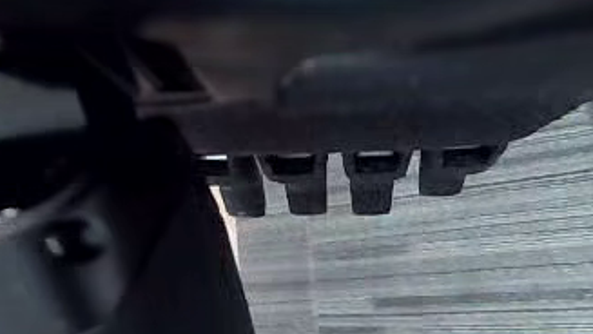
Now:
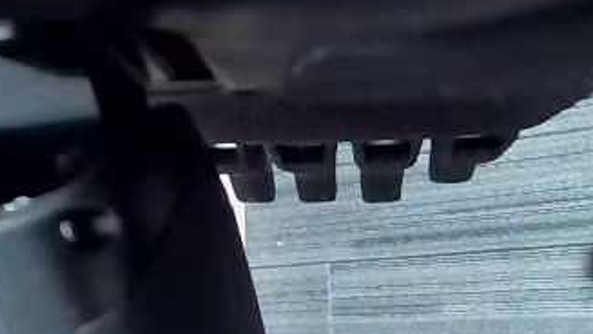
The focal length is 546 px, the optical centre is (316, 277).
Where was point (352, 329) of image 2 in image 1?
[331, 271]
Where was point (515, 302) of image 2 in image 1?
[477, 236]
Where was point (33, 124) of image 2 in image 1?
on the gripper
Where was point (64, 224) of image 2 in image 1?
on the gripper
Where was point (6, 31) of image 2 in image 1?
on the gripper
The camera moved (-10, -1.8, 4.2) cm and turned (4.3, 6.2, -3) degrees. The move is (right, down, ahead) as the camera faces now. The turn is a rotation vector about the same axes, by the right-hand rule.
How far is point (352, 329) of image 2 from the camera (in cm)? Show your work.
Same point in image 1: (331, 271)
Lens distortion: small
Corrected for the turn = (331, 271) rotated by (-4.3, -6.2, 3) degrees = (271, 311)
Parallax in x = 271 − 352 = -81 px
Pixels from centre = 271 − 316 = -45 px
Depth = (focal length × move right − pixels from centre × move ahead) / parallax = (546 × (-10) − (-45) × 4.2) / (-81) = (-5460 − (-189)) / (-81) = -5271 / (-81) = 65.1 cm
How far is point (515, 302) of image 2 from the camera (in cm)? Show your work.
Same point in image 1: (477, 236)
Lens distortion: small
Corrected for the turn = (477, 236) rotated by (-4.3, -6.2, 3) degrees = (415, 284)
Parallax in x = 415 − 515 = -100 px
Pixels from centre = 415 − 316 = 99 px
Depth = (focal length × move right − pixels from centre × move ahead) / parallax = (546 × (-10) − 99 × 4.2) / (-100) = (-5460 − 415.8) / (-100) = -5875.8 / (-100) = 58.8 cm
